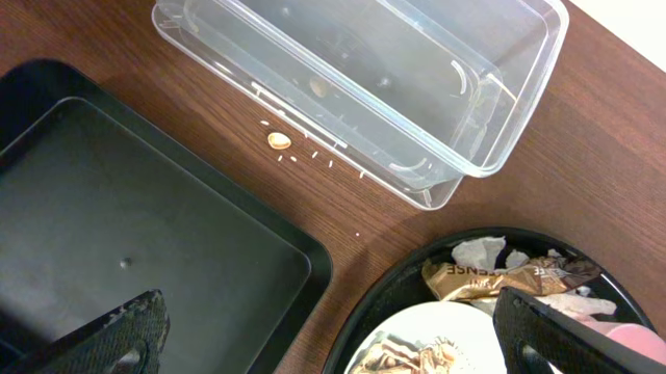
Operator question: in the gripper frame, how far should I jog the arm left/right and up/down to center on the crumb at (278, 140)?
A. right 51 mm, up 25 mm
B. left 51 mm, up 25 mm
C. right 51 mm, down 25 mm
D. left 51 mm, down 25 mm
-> D
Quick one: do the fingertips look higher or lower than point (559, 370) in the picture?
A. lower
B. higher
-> B
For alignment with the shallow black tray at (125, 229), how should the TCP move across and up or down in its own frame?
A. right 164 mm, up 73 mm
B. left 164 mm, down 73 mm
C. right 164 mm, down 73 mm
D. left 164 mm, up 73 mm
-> B
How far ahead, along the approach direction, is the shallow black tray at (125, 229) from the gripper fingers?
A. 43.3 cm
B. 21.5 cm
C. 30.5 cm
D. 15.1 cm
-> D
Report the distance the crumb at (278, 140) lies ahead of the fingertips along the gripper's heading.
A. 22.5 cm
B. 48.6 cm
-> A
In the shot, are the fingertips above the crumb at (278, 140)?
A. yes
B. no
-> B
